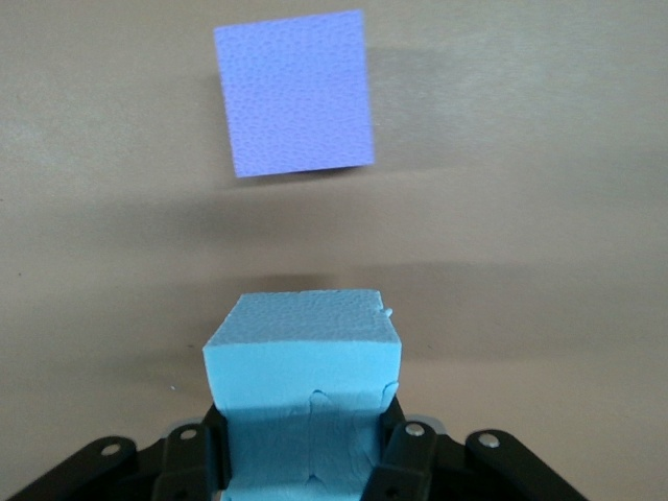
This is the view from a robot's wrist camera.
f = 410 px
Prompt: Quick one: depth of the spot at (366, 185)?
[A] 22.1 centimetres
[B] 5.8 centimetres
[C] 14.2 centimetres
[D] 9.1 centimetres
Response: [A] 22.1 centimetres

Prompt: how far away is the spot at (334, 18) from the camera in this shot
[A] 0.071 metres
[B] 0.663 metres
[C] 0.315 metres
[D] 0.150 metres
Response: [D] 0.150 metres

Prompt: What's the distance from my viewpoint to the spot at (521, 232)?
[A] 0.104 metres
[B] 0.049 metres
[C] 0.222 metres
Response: [C] 0.222 metres

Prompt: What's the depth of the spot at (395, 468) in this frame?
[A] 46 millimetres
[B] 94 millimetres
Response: [B] 94 millimetres

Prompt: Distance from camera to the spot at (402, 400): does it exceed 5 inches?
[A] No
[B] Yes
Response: [B] Yes

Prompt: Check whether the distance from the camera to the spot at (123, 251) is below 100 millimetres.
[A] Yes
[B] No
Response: [B] No

